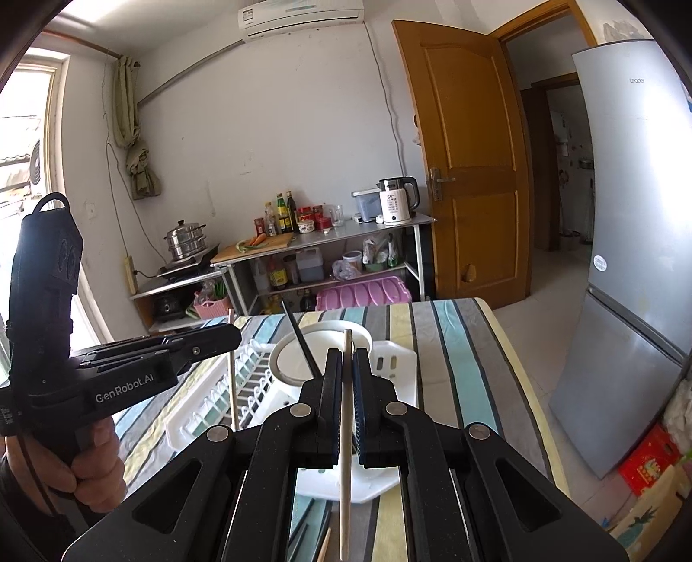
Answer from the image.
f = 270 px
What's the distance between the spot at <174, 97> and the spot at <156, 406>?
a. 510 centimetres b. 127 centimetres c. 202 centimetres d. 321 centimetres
c
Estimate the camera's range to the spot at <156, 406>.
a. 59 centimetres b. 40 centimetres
b
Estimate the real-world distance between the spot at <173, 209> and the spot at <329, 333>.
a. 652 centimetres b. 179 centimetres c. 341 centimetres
b
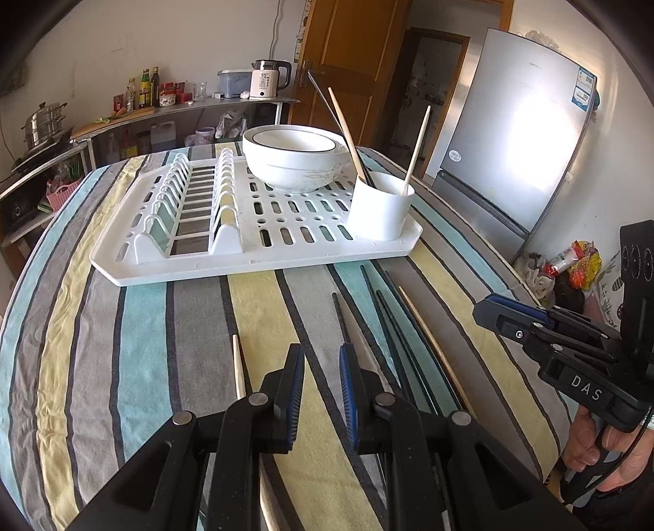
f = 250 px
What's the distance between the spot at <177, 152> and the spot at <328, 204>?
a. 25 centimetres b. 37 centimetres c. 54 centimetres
b
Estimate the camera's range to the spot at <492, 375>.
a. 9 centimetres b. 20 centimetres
b
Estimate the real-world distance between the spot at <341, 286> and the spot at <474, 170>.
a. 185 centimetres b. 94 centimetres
b
